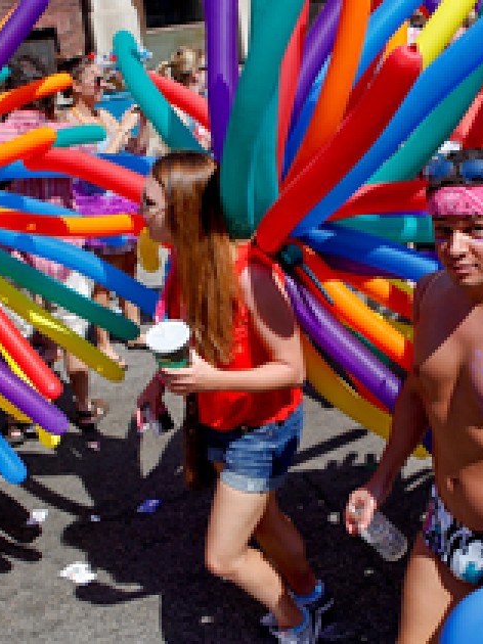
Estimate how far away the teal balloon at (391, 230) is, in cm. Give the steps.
Endpoints: (337, 222), (430, 221)
True span ≈ 27.0 cm
Apparent span = √((430 - 337)² + (222 - 221)²) = 93 px
Focal length ≈ 860 px
Distance = focal length × true span / apparent span = 860 × 27.0 / 93 = 249.7 cm
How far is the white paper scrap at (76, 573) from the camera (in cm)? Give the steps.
Endpoints: (63, 567), (95, 579)
True span ≈ 13.8 cm
Apparent span = √((95 - 63)² + (579 - 567)²) = 34 px
Distance = focal length × true span / apparent span = 860 × 13.8 / 34 = 349.1 cm
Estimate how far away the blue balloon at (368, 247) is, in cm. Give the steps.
Endpoints: (308, 232), (433, 271)
True span ≈ 37.0 cm
Apparent span = √((433 - 308)² + (271 - 232)²) = 131 px
Distance = focal length × true span / apparent span = 860 × 37.0 / 131 = 242.9 cm
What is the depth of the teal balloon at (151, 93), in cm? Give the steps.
Endpoints: (116, 31), (193, 151)
True span ≈ 45.3 cm
Apparent span = √((193 - 116)² + (151 - 31)²) = 143 px
Distance = focal length × true span / apparent span = 860 × 45.3 / 143 = 272.4 cm
